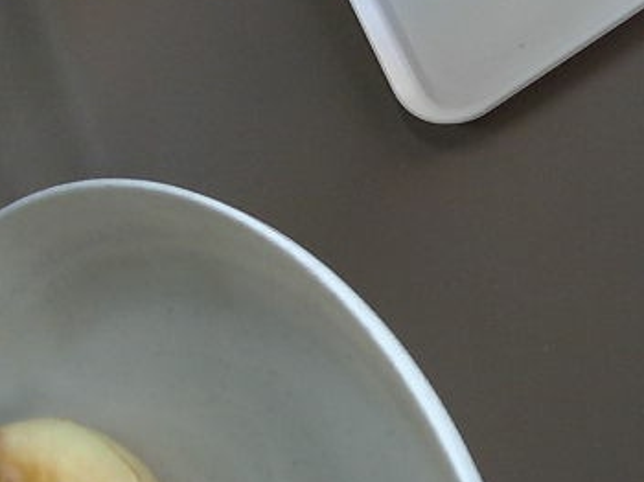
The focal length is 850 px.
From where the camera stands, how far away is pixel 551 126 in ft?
1.227

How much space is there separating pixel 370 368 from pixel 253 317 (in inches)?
1.40

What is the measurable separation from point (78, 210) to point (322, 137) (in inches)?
9.77

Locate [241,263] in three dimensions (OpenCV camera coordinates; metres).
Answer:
(-0.017, 0.005, 0.187)

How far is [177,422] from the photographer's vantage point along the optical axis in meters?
0.210

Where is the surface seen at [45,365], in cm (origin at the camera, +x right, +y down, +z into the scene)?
(-7.2, 3.2, 23.4)

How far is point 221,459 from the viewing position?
0.203 metres

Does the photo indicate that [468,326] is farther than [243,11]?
No

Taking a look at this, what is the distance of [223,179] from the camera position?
0.476m

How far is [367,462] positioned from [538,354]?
214mm

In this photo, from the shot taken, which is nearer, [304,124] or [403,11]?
[403,11]

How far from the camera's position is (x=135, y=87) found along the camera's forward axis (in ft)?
1.703

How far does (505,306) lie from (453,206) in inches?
2.09

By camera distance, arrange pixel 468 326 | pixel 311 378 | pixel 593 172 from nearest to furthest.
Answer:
1. pixel 311 378
2. pixel 593 172
3. pixel 468 326

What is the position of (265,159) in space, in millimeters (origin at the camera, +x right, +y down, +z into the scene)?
(-30, -44, 461)

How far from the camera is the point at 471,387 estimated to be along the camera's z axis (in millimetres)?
386

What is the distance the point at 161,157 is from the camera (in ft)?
1.648

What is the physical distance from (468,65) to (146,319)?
23.8cm

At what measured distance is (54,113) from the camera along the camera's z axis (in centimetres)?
55.6

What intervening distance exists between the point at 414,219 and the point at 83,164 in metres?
0.232

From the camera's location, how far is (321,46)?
1.467 feet

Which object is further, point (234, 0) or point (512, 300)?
point (234, 0)

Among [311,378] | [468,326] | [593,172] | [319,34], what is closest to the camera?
[311,378]
